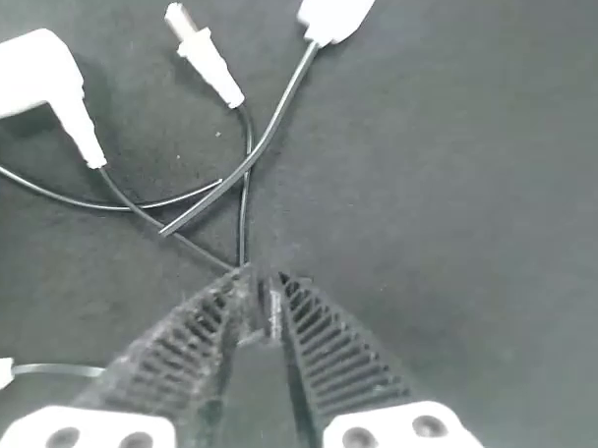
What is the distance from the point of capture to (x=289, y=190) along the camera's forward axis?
9.89 inches

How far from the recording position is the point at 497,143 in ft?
0.925

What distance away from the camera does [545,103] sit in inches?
11.32

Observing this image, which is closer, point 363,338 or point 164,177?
point 363,338

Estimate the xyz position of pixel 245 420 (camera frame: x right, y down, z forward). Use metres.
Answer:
(-0.031, 0.114, 0.259)

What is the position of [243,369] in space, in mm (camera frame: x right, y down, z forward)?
(-31, 82, 252)

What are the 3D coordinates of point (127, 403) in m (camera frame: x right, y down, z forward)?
(-0.032, 0.033, 0.082)

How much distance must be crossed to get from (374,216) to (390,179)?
24 mm

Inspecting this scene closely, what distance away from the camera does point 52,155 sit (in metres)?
0.218

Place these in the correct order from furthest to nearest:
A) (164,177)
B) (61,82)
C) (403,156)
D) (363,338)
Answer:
(403,156) → (164,177) → (61,82) → (363,338)

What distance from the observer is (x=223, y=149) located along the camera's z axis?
0.785ft

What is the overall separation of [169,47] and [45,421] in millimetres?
198

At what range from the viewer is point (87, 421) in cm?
7.4

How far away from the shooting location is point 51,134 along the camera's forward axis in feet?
0.712

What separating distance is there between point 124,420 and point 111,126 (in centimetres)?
18.2

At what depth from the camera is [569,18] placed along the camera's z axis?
0.286 meters

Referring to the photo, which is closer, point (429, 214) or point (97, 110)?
point (97, 110)

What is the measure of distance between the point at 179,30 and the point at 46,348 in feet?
0.568

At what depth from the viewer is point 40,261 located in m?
0.222

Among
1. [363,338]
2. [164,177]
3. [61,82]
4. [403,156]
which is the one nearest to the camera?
[363,338]

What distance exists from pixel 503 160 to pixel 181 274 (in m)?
0.207

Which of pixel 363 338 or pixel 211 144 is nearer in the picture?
pixel 363 338

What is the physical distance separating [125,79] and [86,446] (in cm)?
19.5
